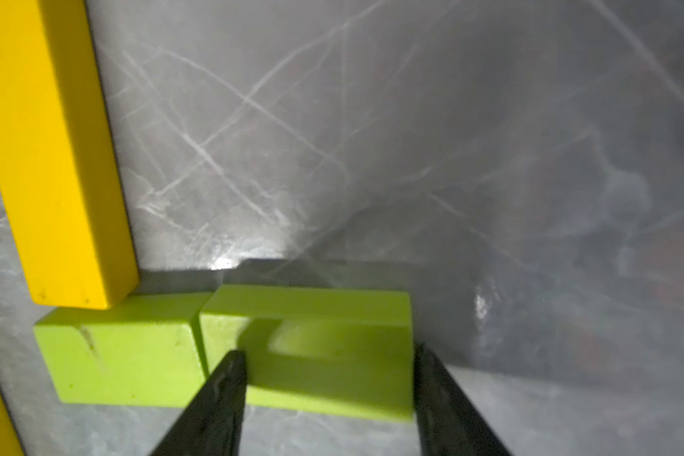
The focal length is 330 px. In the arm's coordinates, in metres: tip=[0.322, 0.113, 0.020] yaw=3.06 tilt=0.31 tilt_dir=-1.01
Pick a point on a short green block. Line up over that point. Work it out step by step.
Short green block: at (326, 344)
Going straight down, the gripper lands at: (320, 369)
Offset right in the image: about 0.002 m
Offset up in the image: about 0.010 m
Image right, in the arm's axes = (cos(yaw), sin(yaw)) = (cos(3.06), sin(3.06)) = (-0.997, 0.082)
Image up, in the arm's axes = (-sin(yaw), cos(yaw)) = (-0.082, -0.997)
Move = offset right * image right + offset up * image up = 0.002 * (-0.997, 0.082) + 0.010 * (-0.082, -0.997) = (-0.003, -0.010) m
New position = tip + move = (0.322, 0.113) + (-0.003, -0.010) = (0.319, 0.103) m
Length of the move = sqrt((-0.003)^2 + (-0.010)^2) = 0.010 m
Already lined up (within 0.02 m)? 0.010 < 0.02, so yes
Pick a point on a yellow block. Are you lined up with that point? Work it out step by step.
Yellow block: at (18, 8)
Going straight down, the gripper lands at: (320, 369)
Offset right in the image: about -0.077 m
Offset up in the image: about 0.091 m
Image right, in the arm's axes = (cos(yaw), sin(yaw)) = (cos(3.06), sin(3.06)) = (-0.997, 0.082)
Image up, in the arm's axes = (-sin(yaw), cos(yaw)) = (-0.082, -0.997)
Move = offset right * image right + offset up * image up = -0.077 * (-0.997, 0.082) + 0.091 * (-0.082, -0.997) = (0.069, -0.097) m
New position = tip + move = (0.322, 0.113) + (0.069, -0.097) = (0.391, 0.016) m
Length of the move = sqrt(0.069^2 + (-0.097)^2) = 0.119 m
Lined up (within 0.02 m)? 0.119 >= 0.02, so no
